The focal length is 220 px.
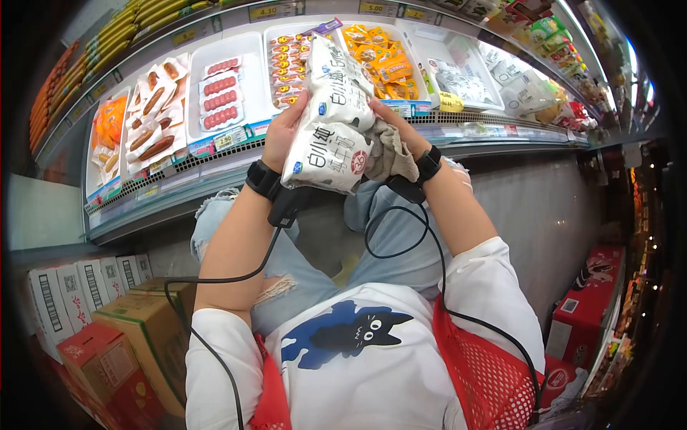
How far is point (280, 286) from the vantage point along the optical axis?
37.5 cm

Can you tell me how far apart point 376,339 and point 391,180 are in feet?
0.756

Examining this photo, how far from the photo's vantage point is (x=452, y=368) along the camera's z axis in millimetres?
188

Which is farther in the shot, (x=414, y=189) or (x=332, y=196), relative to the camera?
(x=332, y=196)

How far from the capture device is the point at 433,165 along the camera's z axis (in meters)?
0.314

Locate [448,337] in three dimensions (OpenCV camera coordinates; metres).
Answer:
(0.142, 0.160, 0.243)

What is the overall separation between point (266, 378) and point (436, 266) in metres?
0.382

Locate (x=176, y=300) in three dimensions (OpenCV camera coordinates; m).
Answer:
(-0.531, 0.258, 0.513)

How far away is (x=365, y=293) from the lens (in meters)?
0.378

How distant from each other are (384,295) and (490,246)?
8.08 inches

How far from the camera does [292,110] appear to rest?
0.780 feet

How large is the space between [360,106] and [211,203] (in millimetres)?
291

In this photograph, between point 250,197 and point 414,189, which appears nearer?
point 250,197

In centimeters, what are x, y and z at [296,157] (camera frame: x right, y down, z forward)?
(-5.0, -6.5, 22.1)

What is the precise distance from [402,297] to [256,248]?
0.261 m

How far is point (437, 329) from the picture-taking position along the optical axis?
10.80 inches

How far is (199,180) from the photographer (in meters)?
0.458

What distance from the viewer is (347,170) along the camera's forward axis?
0.867 ft

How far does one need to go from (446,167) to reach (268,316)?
41.3 centimetres

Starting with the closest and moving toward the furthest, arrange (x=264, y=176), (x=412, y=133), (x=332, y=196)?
(x=264, y=176) < (x=412, y=133) < (x=332, y=196)

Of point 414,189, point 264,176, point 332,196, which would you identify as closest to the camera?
point 264,176

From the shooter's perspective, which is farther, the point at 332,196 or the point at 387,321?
the point at 332,196

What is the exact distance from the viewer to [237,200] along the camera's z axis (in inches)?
10.83
